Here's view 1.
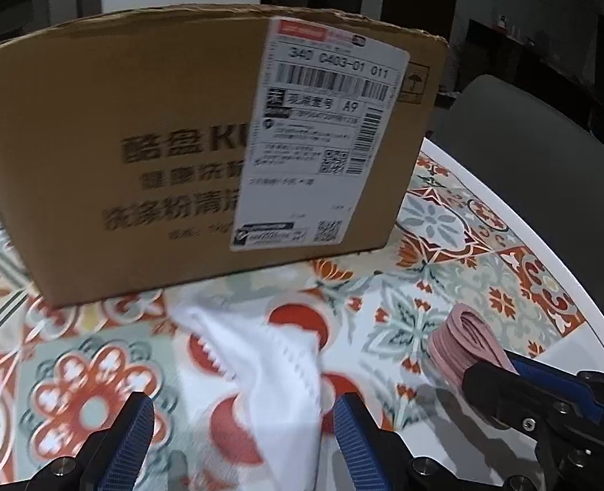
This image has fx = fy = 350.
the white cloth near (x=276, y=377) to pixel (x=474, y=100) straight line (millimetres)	528
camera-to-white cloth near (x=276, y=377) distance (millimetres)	147
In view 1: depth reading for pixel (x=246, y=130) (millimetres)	151
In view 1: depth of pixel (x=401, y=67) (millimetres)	158
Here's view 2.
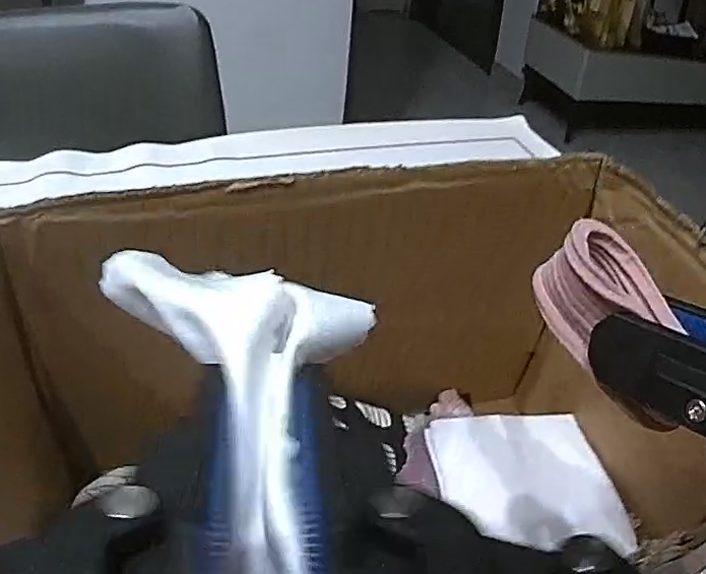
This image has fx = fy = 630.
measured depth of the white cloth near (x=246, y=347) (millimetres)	113
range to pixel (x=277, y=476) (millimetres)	99
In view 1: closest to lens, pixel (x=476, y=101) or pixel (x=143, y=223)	pixel (x=143, y=223)
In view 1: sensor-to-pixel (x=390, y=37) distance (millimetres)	145
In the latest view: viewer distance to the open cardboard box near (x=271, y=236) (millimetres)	205
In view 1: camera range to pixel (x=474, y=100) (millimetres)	476
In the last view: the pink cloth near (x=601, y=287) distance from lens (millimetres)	142
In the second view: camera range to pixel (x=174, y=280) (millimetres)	131
